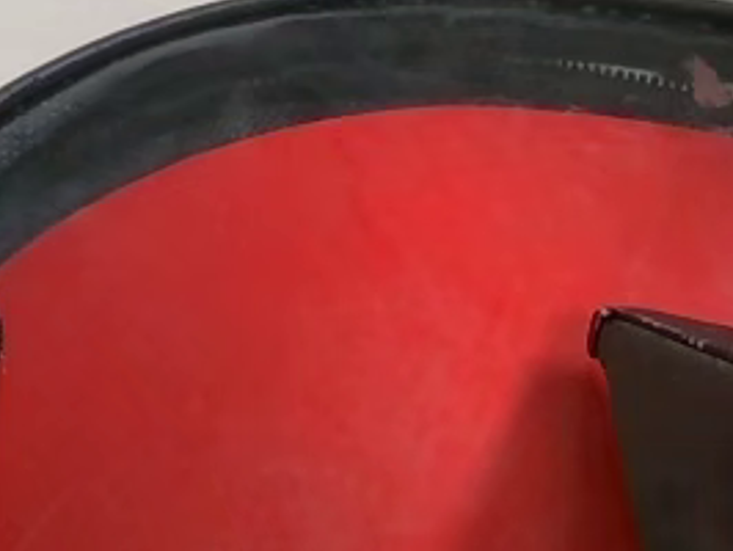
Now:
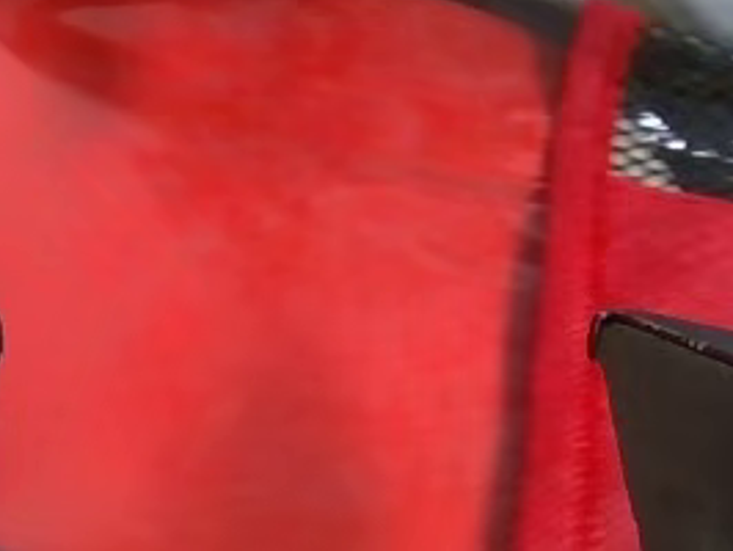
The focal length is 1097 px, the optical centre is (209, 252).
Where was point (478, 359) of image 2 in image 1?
out of view
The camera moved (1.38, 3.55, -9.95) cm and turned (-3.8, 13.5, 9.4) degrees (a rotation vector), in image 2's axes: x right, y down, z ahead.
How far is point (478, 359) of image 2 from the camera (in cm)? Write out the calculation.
Same point in image 1: out of view, so can't triangulate
Depth by eye ≈ 18.0 cm
